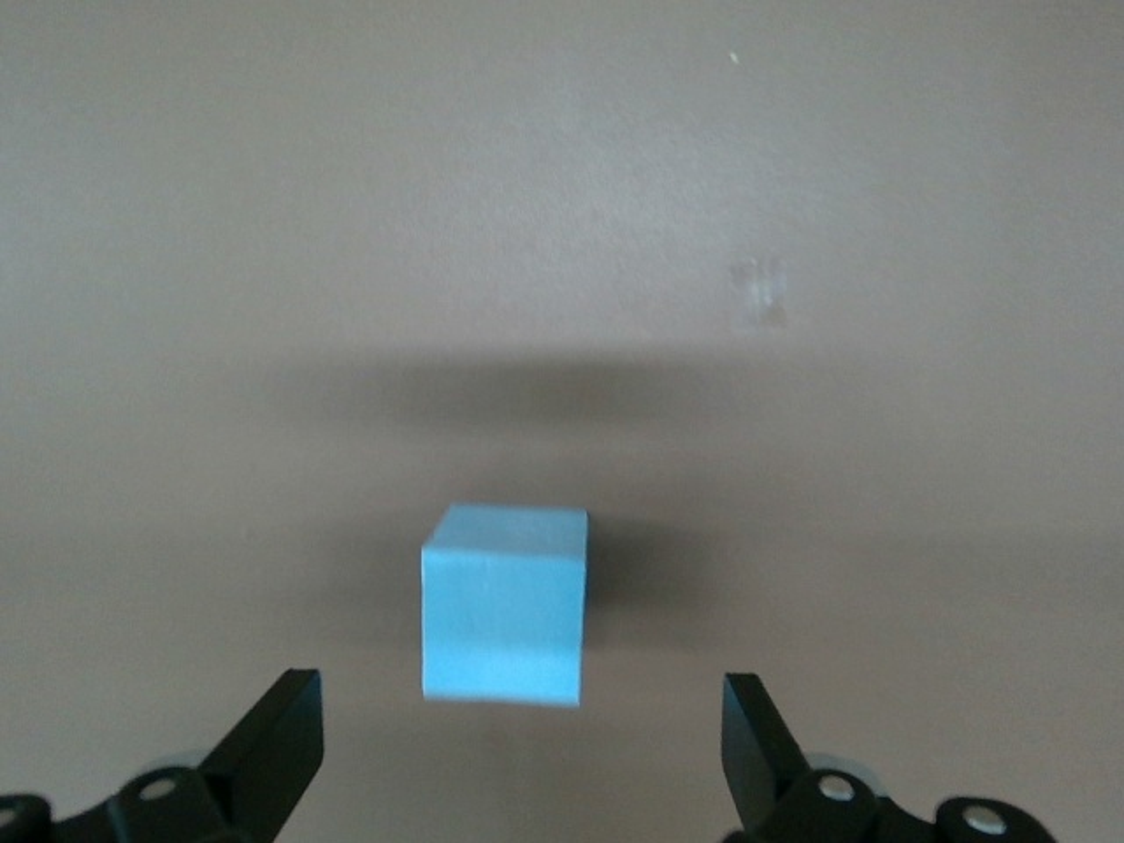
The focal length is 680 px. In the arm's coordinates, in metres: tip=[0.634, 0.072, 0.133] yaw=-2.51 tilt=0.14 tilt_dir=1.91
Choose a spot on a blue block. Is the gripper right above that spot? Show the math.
Blue block: pixel (501, 566)
Where the gripper would land: (545, 563)
Offset right in the image ≈ -0.016 m
Offset up in the image ≈ -0.001 m
Image right, in the arm's axes = (cos(yaw), sin(yaw)) = (cos(-2.51), sin(-2.51)) = (-0.807, -0.590)
Image up, in the arm's axes = (-sin(yaw), cos(yaw)) = (0.590, -0.807)
Move = offset right × image right + offset up × image up = -0.016 × (-0.807, -0.590) + (-0.001) × (0.590, -0.807) = (0.012, 0.010) m
Target = tip + move = (0.634, 0.072) + (0.012, 0.010) = (0.646, 0.082) m
Distance to move = √(0.012² + 0.010²) = 0.016 m
Lined up (within 0.02 m)? 0.016 < 0.02, so yes
